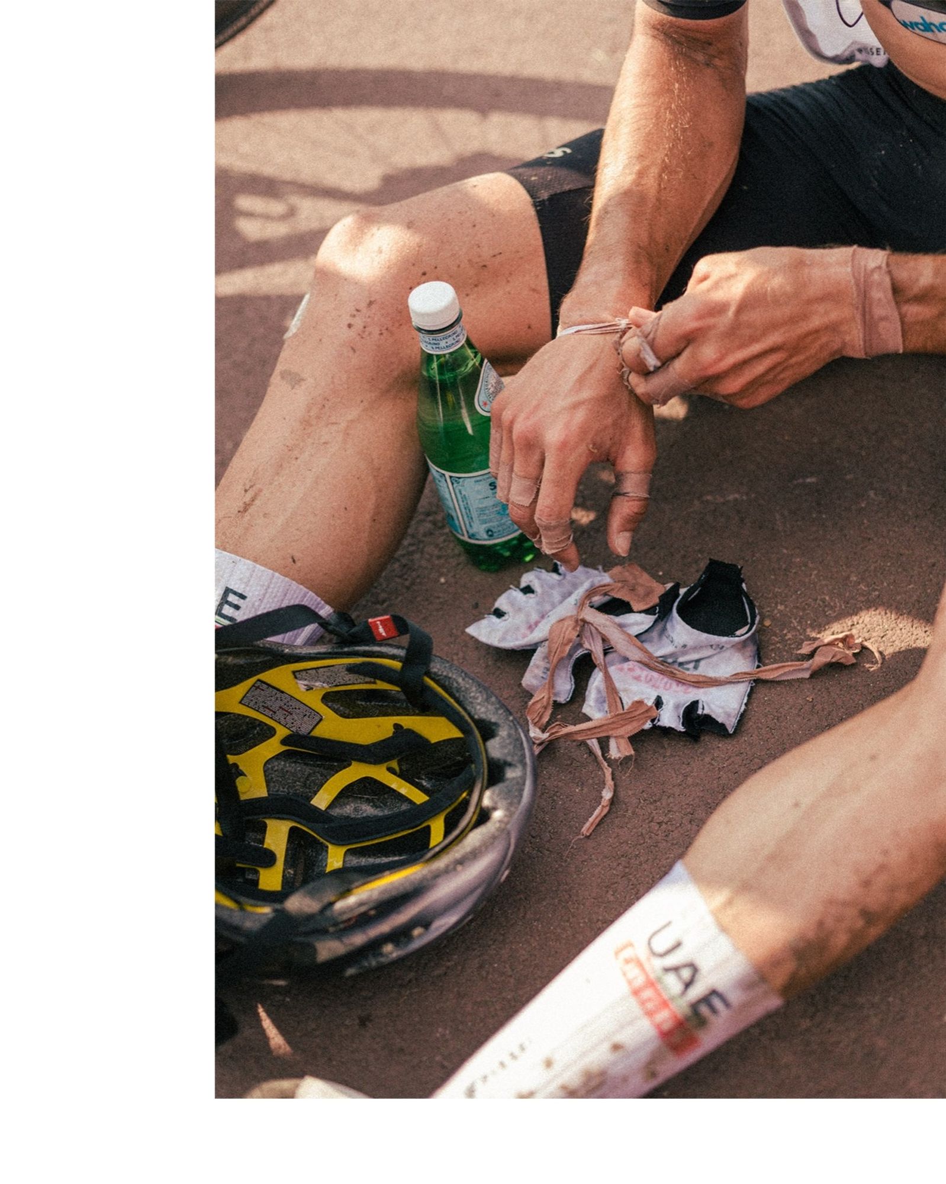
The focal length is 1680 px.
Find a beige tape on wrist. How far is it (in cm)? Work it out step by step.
Pixel: (874, 305)
Edge pixels: (866, 247), (877, 354)
Size in pixels = √((877 - 866)² + (354 - 247)²) = 108 px
True size ≈ 7.0 cm
Distance = focal length × true size / size in pixels = 1680 × 7.0 / 108 = 108.9 cm
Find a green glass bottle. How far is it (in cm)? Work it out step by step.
Pixel: (462, 431)
Edge pixels: (428, 284), (492, 570)
Size in pixels = √((492 - 428)² + (570 - 284)²) = 293 px
True size ≈ 21.1 cm
Distance = focal length × true size / size in pixels = 1680 × 21.1 / 293 = 121.0 cm
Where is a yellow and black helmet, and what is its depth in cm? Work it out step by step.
Pixel: (357, 793)
Edge pixels: (347, 971), (364, 623)
Size in pixels = √((364 - 347)² + (971 - 623)²) = 348 px
True size ≈ 22.7 cm
Distance = focal length × true size / size in pixels = 1680 × 22.7 / 348 = 109.6 cm
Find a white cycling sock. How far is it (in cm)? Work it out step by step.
Pixel: (625, 1007)
Edge pixels: (433, 1095), (734, 946)
Size in pixels = √((734 - 433)² + (1095 - 946)²) = 336 px
True size ≈ 19.0 cm
Distance = focal length × true size / size in pixels = 1680 × 19.0 / 336 = 95.0 cm
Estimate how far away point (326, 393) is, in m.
1.21
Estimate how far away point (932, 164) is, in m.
1.20
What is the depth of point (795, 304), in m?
1.10
